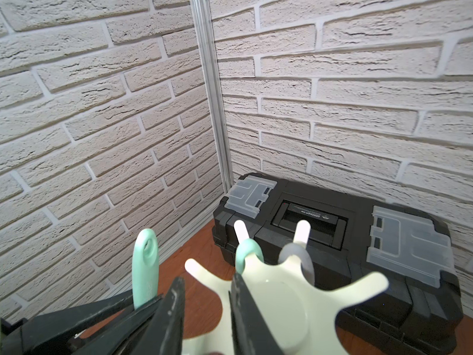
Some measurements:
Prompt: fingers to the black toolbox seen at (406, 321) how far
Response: About 36.8 cm.

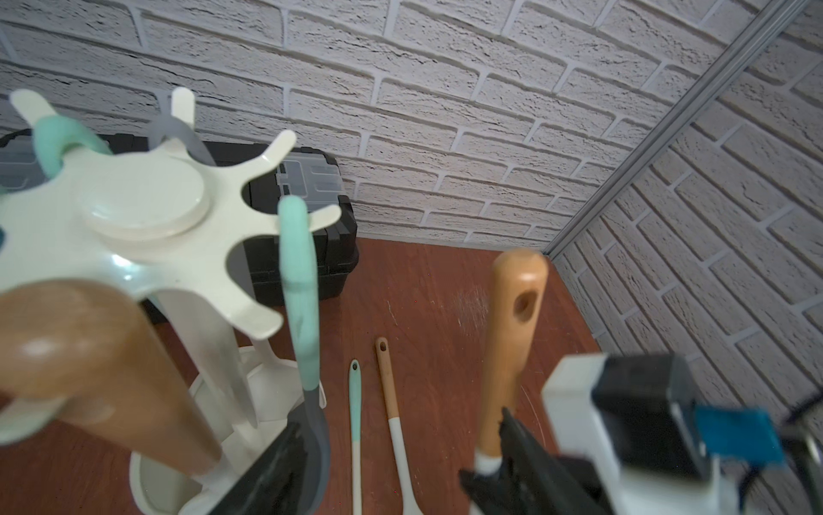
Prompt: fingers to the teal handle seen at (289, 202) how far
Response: About 7.7 cm.

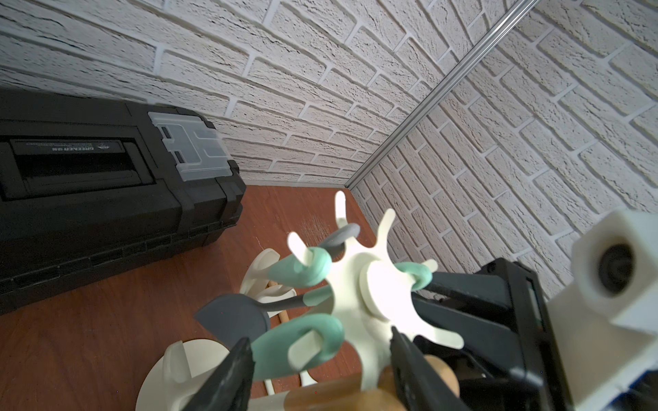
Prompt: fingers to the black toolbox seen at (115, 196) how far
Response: About 31.4 cm.

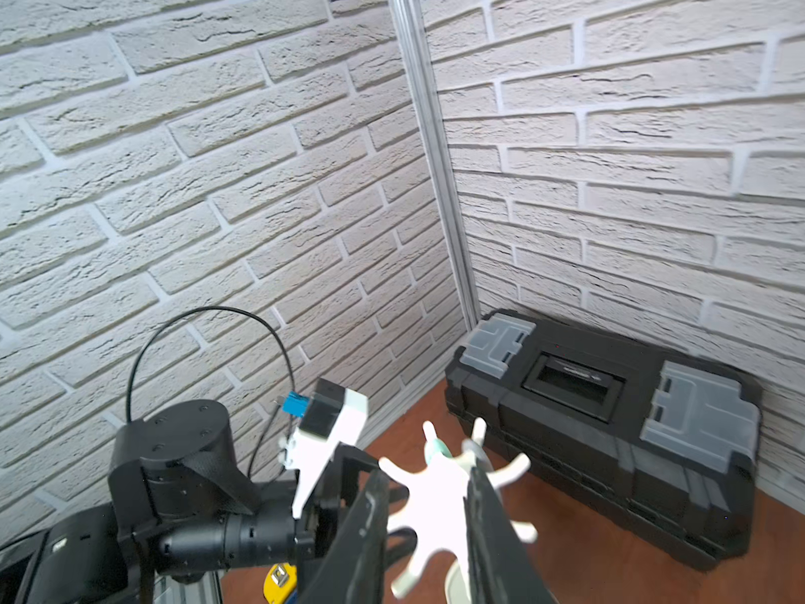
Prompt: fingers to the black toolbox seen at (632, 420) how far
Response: About 43.8 cm.

